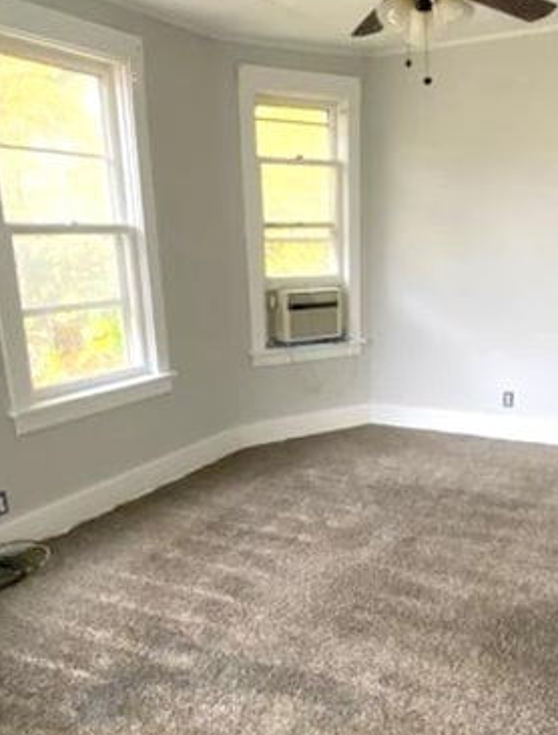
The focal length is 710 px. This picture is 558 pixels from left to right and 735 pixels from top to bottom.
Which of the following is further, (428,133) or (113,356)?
(428,133)

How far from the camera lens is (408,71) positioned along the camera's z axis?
4556 mm

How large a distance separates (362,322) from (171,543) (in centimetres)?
226

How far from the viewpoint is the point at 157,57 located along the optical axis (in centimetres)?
388

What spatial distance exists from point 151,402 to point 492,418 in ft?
7.38

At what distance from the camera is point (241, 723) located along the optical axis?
6.55 feet

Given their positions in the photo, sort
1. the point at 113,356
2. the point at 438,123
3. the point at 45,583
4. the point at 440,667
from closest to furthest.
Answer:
the point at 440,667, the point at 45,583, the point at 113,356, the point at 438,123

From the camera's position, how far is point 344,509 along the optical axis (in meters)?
3.56

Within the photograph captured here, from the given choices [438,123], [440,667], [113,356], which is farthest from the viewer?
[438,123]

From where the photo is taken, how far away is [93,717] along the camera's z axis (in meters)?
2.07

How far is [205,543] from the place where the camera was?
10.6 ft

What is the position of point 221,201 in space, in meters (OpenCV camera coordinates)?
(-0.31, -0.94, 4.30)

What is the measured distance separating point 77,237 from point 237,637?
2.08 m

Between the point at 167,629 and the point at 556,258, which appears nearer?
the point at 167,629

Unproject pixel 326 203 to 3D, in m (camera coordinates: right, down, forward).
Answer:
(0.33, -1.04, 4.75)

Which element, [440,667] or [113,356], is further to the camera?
[113,356]

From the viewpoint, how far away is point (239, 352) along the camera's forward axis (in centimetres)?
455

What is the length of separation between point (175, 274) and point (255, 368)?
0.89 m

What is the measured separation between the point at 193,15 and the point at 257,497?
99.1 inches

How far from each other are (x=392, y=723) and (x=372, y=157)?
3.70 meters

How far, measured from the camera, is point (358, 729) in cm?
194

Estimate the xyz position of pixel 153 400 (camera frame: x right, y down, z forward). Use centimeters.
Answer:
(-67, 20, 397)

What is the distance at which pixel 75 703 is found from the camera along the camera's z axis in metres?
2.14
